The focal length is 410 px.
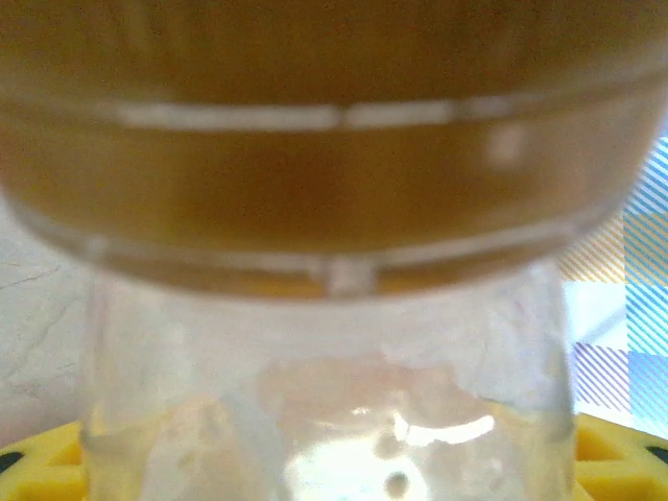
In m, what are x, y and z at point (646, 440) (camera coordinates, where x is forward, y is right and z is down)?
(0.068, 0.053, 0.032)

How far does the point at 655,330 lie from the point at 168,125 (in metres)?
0.582

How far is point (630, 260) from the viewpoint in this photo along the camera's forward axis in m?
0.506

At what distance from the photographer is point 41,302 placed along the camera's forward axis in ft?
0.668

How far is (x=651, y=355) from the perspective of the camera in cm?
50.3

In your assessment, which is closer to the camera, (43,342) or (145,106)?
(43,342)

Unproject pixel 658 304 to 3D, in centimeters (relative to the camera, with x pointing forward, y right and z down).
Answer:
(49.0, 39.9, 6.3)

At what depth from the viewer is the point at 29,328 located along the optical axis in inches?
7.91

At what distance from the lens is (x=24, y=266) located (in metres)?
0.199

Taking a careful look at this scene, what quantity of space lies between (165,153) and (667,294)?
566mm

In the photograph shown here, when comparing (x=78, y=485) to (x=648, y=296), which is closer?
(x=78, y=485)

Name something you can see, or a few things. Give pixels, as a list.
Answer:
- clear plastic bottle [334, 418]

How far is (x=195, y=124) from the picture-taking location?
0.829ft

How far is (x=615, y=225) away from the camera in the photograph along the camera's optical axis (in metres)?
0.514

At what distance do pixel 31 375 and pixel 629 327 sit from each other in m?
0.620

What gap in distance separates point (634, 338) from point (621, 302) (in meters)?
0.048

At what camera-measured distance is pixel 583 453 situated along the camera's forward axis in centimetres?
6.7
